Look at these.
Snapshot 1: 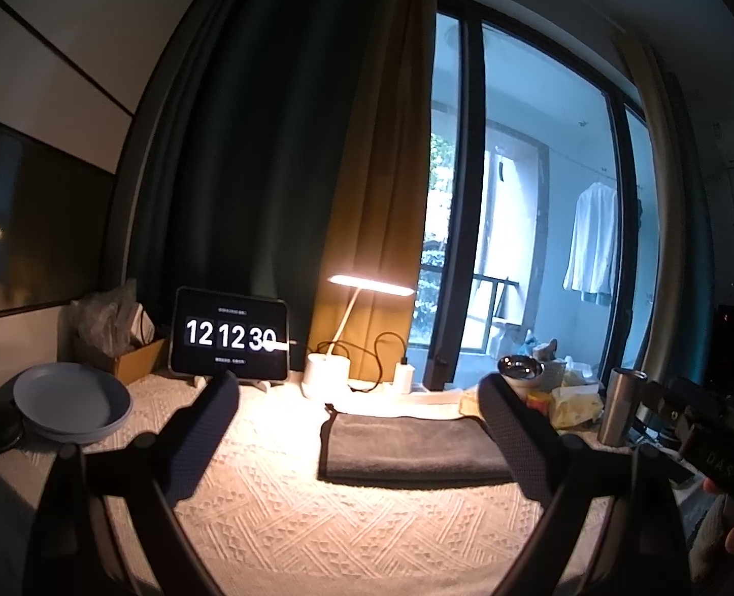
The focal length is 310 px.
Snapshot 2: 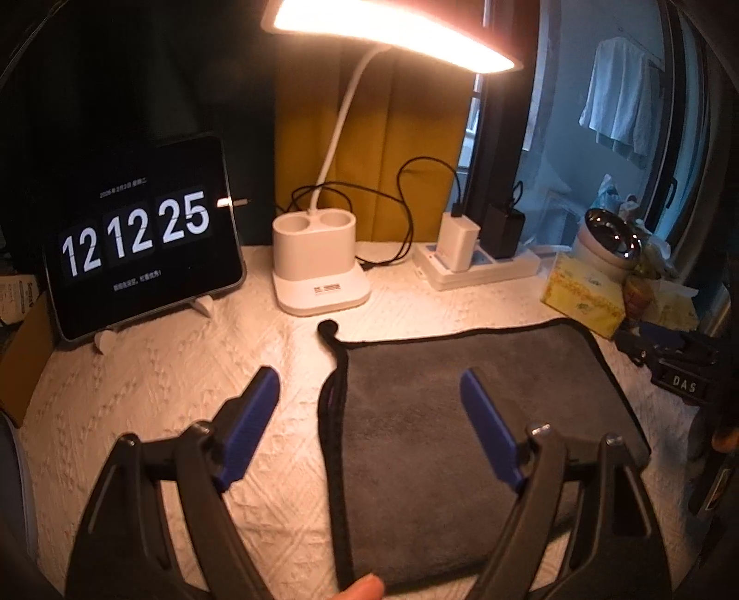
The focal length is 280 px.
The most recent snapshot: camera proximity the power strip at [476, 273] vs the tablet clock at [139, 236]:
tablet clock
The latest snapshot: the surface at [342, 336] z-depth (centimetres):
26.5
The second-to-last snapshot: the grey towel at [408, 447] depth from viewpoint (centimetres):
44.8
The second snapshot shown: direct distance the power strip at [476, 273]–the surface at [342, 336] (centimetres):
18.7
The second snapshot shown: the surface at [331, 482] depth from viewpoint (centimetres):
15.5
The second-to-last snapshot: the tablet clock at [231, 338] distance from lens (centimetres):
58.8
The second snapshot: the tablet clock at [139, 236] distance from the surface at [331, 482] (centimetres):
29.3
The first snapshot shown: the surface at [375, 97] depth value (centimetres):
60.7
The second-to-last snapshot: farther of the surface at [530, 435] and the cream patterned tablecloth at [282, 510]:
cream patterned tablecloth at [282, 510]
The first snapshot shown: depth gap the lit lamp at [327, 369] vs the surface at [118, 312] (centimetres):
23.2
